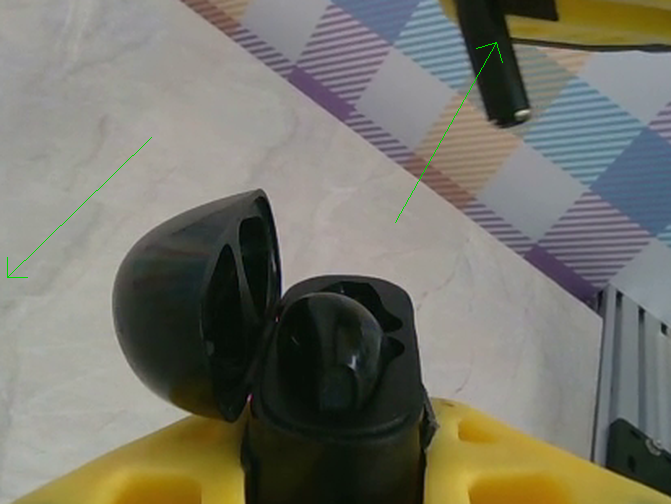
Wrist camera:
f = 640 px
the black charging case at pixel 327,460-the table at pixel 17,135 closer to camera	black charging case
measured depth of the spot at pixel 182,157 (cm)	50.8
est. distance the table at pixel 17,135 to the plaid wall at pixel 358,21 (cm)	40.5
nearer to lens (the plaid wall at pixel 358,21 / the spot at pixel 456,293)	spot at pixel 456,293
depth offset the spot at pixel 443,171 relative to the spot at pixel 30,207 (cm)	34.4
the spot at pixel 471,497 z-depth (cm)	6.8
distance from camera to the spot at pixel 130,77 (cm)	54.7
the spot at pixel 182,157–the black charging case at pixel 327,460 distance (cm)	46.8
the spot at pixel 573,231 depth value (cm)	71.4
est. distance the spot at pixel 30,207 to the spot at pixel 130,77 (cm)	19.3
